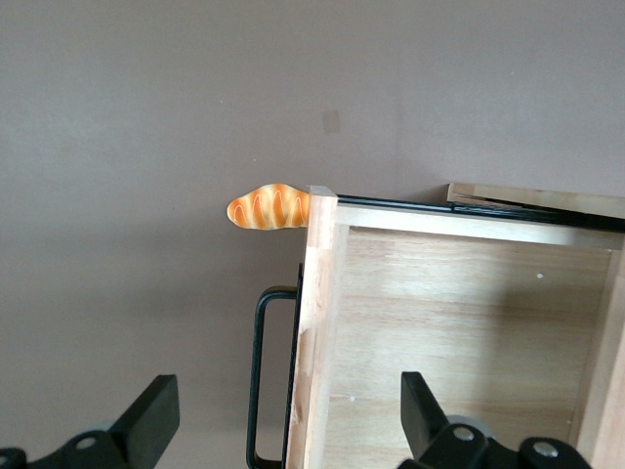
farther target (the surface at (136, 292), the surface at (591, 330)): The surface at (136, 292).
camera range to the surface at (526, 324): 36.2 centimetres.
the surface at (266, 348) depth: 57.9 centimetres.
